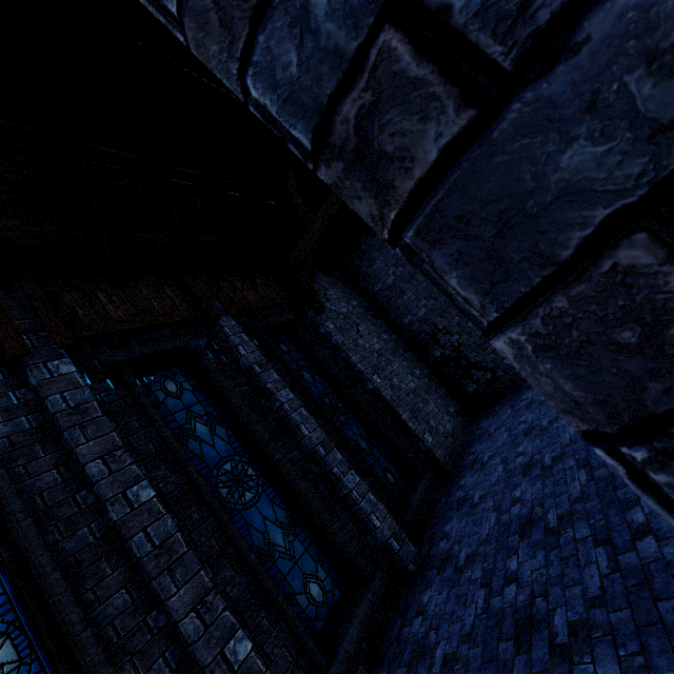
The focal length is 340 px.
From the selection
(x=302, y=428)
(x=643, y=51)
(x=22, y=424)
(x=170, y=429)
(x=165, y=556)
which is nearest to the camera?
(x=643, y=51)

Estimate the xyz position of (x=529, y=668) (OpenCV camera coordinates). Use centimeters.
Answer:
(167, 288, 293)

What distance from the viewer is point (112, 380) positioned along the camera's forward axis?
4.88 m

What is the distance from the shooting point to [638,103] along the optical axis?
0.36 m

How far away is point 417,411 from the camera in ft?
30.1

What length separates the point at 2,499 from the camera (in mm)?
3357

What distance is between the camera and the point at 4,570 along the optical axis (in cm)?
326

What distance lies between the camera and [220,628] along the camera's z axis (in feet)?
11.6

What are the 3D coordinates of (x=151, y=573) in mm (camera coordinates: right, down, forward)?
(-1946, 2475, 3527)

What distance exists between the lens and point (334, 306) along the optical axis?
1038 cm

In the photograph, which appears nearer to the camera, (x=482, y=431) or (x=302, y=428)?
(x=302, y=428)

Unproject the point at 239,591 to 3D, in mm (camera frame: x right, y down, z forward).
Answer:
(-1184, 3092, 4098)

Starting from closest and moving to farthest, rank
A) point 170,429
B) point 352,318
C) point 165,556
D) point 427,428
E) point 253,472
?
point 165,556 < point 170,429 < point 253,472 < point 427,428 < point 352,318

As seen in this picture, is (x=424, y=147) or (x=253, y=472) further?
(x=253, y=472)

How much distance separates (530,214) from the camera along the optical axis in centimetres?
42

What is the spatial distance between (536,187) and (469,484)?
25.6ft

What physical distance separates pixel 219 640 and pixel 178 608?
54cm

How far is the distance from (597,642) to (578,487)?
213 centimetres

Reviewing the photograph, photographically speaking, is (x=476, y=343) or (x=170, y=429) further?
(x=476, y=343)

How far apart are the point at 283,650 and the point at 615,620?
11.3 feet

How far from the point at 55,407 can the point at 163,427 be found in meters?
1.26

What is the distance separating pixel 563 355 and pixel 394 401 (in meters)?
8.46

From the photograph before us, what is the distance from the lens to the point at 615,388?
1.37 feet
